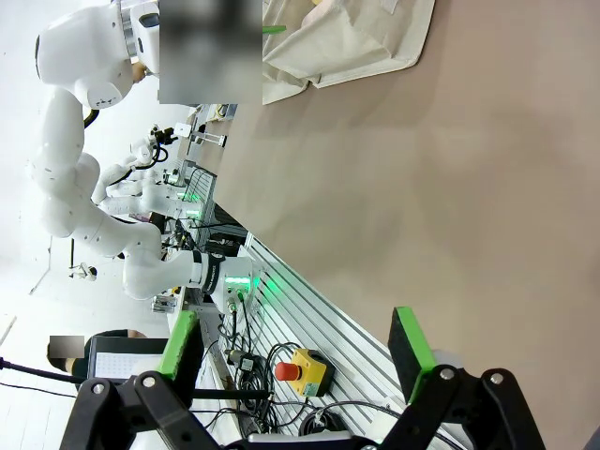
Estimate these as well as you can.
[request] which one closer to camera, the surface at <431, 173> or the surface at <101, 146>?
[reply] The surface at <431, 173>.
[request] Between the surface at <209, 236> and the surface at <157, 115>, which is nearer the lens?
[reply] The surface at <209, 236>.
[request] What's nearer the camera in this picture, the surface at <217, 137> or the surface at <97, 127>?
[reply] The surface at <217, 137>.
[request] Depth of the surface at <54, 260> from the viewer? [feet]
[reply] 14.9 feet.
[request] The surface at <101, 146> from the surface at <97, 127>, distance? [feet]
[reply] 1.0 feet.
